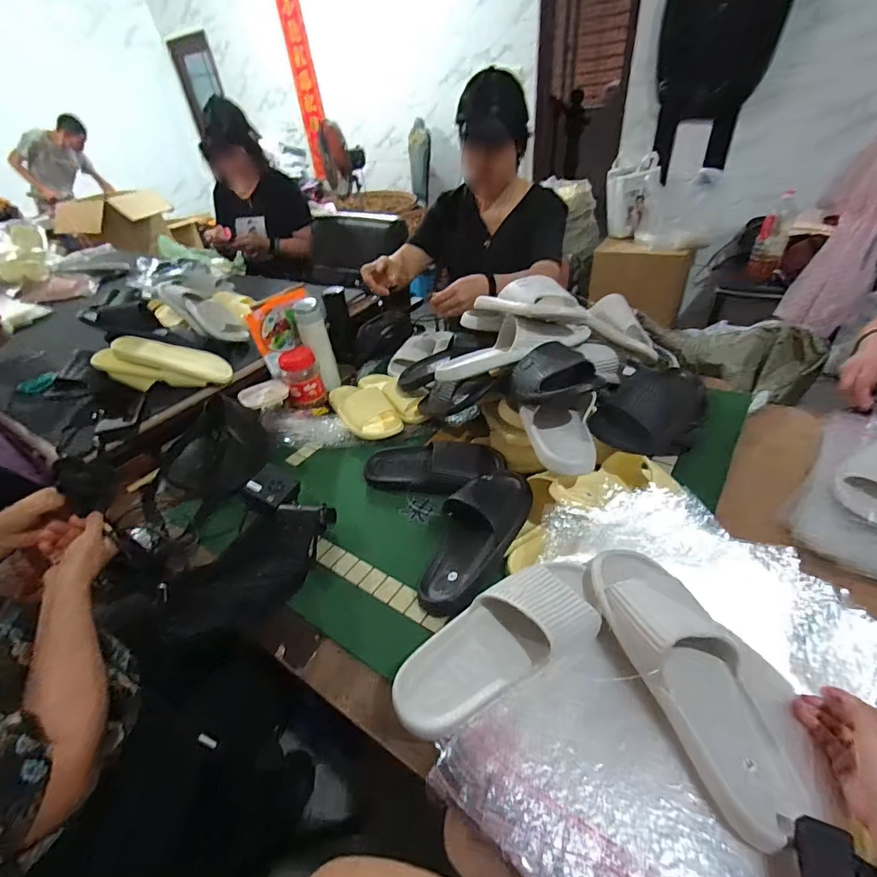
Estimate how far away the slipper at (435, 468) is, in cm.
80.5
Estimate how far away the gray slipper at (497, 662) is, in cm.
49.1
